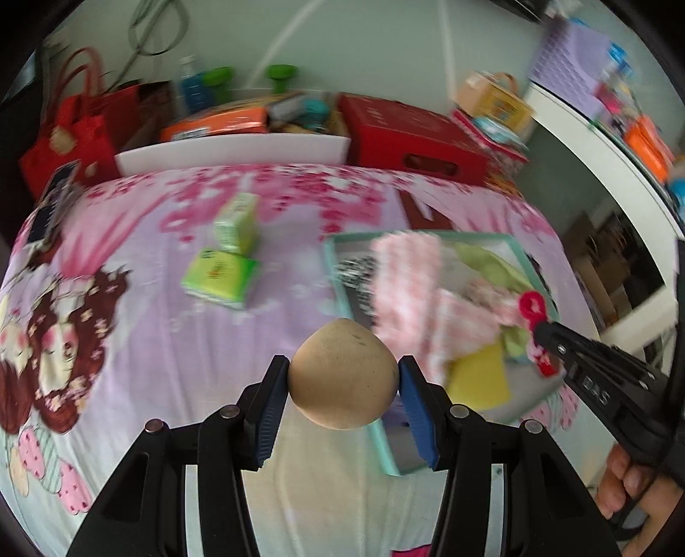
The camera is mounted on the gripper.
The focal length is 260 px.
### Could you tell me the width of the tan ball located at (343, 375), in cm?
Close to 4.8 centimeters.

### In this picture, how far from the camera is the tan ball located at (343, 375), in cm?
I'd say 10.6 centimeters.

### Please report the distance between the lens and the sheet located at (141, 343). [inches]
That's 7.5 inches.

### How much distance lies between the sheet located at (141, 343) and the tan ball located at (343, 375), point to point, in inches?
8.0 inches or so.

